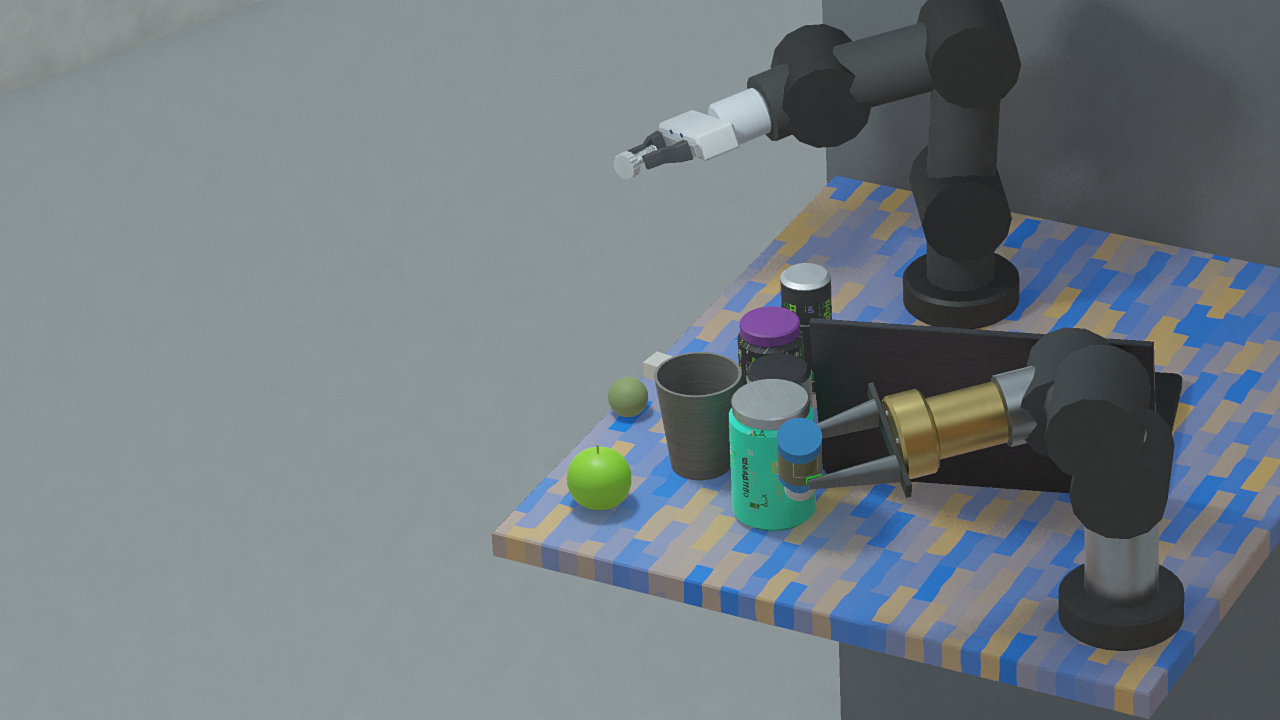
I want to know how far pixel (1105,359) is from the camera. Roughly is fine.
~16 feet
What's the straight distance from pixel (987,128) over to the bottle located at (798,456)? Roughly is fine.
~2 feet
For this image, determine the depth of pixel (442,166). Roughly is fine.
~26 feet
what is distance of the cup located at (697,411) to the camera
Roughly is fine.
~17 feet
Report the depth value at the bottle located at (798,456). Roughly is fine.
~16 feet
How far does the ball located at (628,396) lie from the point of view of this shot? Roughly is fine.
~18 feet
